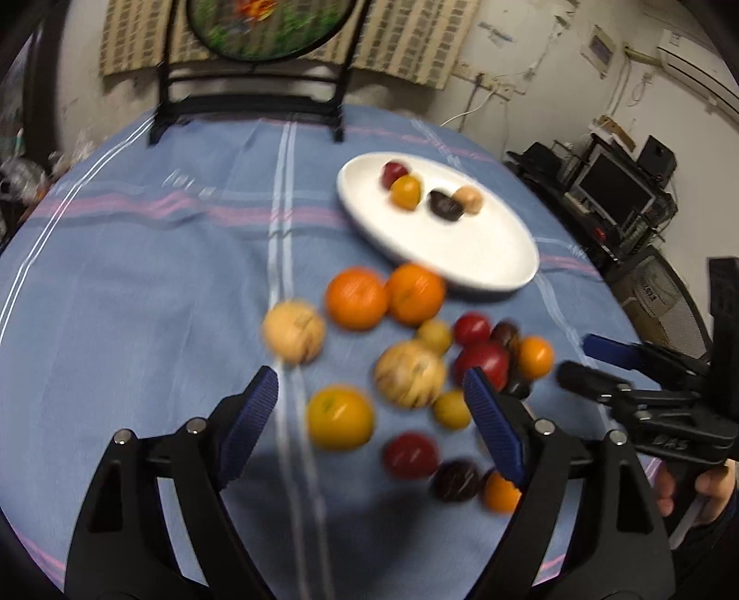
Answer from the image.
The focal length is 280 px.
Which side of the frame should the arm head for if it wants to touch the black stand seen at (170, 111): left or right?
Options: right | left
left
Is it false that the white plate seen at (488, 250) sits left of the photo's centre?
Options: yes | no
yes
